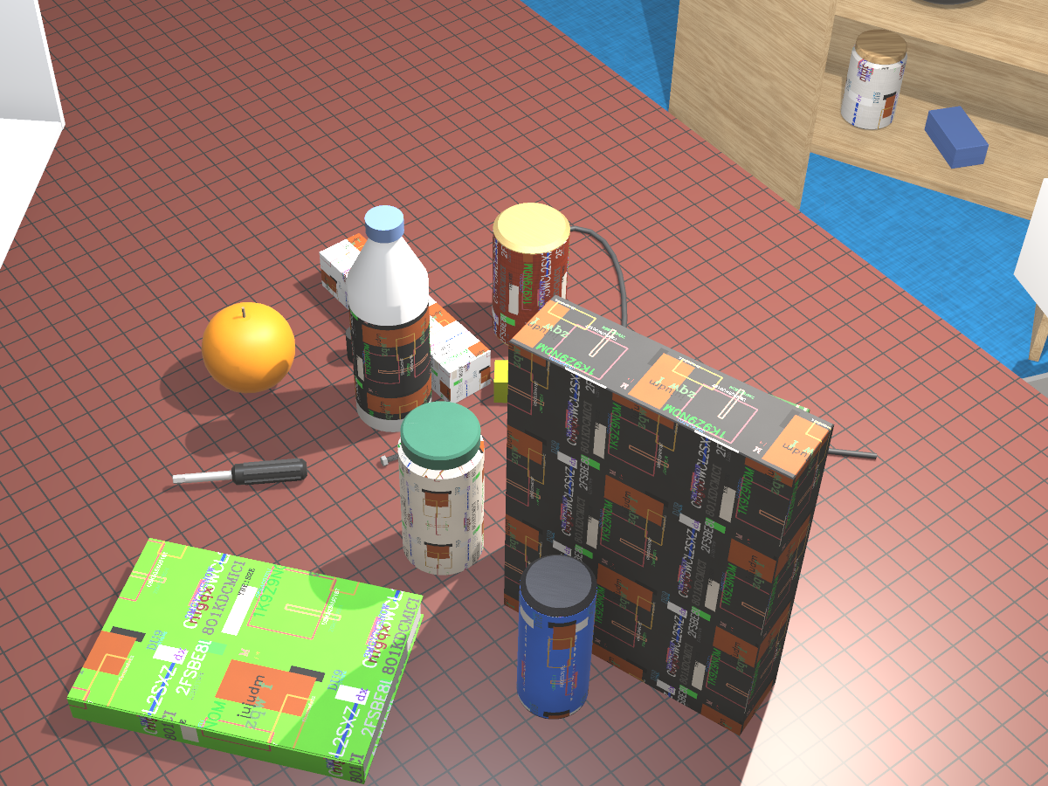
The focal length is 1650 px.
What distance is there between the book near (251, 659) and the jar near (441, 487)?
=> I get 0.19 m.
What's the camera's distance to the surface at (683, 454)?
=> 1.04 m.
Are the camera and the book near (251, 659) separated by more than 0.7 m?
=> yes
what's the real distance the bottle near (389, 324) to the screwdriver near (252, 472)
=> ~0.17 m
Measure the surface at (777, 412) to the surface at (774, 608), straight line.
=> I'd say 0.15 m.
